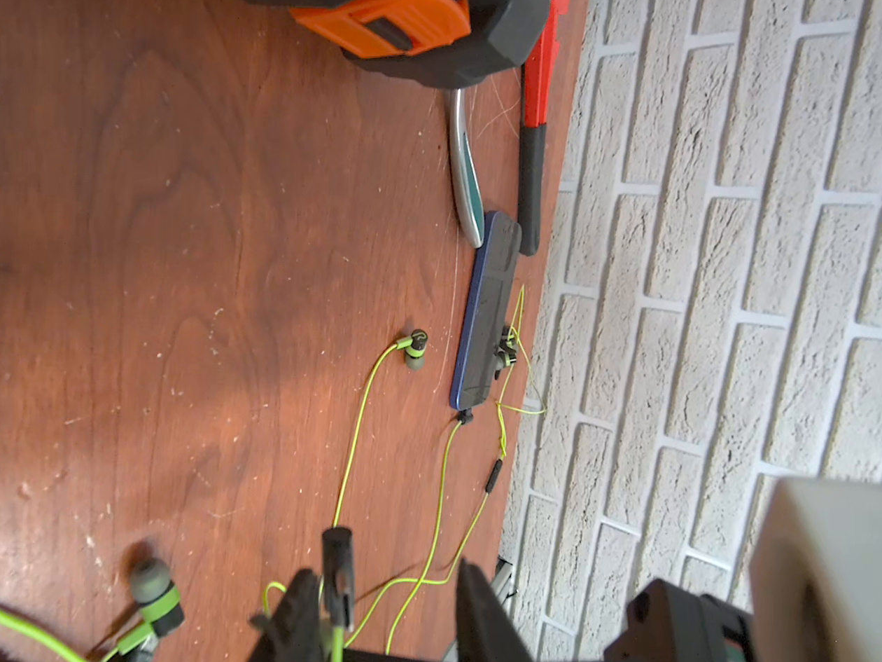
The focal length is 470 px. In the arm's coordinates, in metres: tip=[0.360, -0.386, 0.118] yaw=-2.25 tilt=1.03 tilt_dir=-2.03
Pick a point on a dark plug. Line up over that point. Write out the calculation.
Dark plug: pixel (338, 561)
Going straight down, the gripper lands at: (121, 441)
Offset right in the image ≈ 0.004 m
Offset up in the image ≈ -0.007 m
Image right, in the arm's axes = (cos(yaw), sin(yaw)) = (cos(-2.25), sin(-2.25)) = (-0.628, -0.778)
Image up, in the arm's axes = (-sin(yaw), cos(yaw)) = (0.778, -0.628)
Move = offset right × image right + offset up × image up = 0.004 × (-0.628, -0.778) + (-0.007) × (0.778, -0.628) = (-0.008, 0.001) m
New position = tip + move = (0.360, -0.386) + (-0.008, 0.001) = (0.352, -0.385) m
Distance to move = √((-0.008)² + 0.001²) = 0.008 m
Lined up already (within 0.02 m)? 0.008 < 0.02, so yes
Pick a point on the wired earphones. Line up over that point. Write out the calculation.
Wired earphones: pixel (156, 597)
Going straight down, the gripper lands at: (121, 441)
Offset right in the image ≈ 0.000 m
Offset up in the image ≈ -0.053 m
Image right, in the arm's axes = (cos(yaw), sin(yaw)) = (cos(-2.25), sin(-2.25)) = (-0.628, -0.778)
Image up, in the arm's axes = (-sin(yaw), cos(yaw)) = (0.778, -0.628)
Move = offset right × image right + offset up × image up = 0.000 × (-0.628, -0.778) + (-0.053) × (0.778, -0.628) = (-0.041, 0.033) m
New position = tip + move = (0.360, -0.386) + (-0.041, 0.033) = (0.319, -0.353) m
Distance to move = √((-0.041)² + 0.033²) = 0.053 m
Lined up already (within 0.02 m)? 0.053 ≥ 0.02, so no
